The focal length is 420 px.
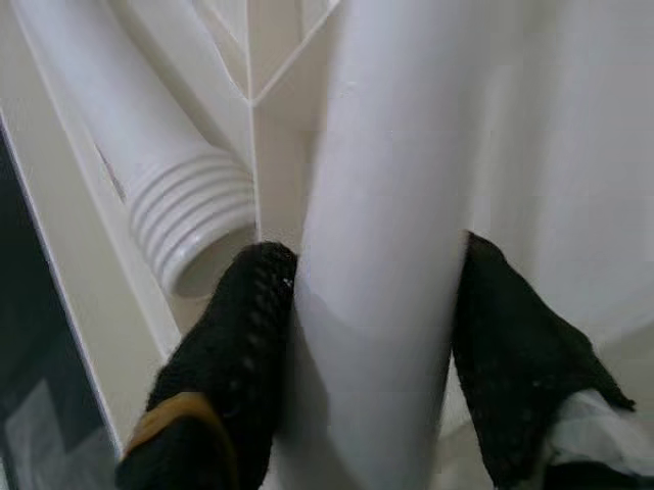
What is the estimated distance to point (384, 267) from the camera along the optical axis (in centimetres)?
6.7

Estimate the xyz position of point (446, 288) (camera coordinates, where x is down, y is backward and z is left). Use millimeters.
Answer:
(8, -71, -20)

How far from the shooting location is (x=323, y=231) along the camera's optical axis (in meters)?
0.074

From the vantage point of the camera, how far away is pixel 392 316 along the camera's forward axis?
0.218 feet

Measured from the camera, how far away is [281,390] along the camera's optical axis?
6.9cm

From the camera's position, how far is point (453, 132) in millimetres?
71

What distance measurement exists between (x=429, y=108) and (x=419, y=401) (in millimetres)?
50

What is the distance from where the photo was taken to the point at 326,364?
6.7 cm

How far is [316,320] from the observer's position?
0.229 feet

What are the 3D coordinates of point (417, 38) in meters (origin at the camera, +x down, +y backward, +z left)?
(-0.036, -0.072, -0.016)

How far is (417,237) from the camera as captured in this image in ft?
0.224

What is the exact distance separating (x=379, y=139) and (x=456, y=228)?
21mm

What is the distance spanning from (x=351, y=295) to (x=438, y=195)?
0.023m

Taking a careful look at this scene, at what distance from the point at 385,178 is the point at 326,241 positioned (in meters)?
0.015

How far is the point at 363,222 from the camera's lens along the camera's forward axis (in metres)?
0.069

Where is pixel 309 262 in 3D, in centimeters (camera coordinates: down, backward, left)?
(0.4, -7.5, 0.4)
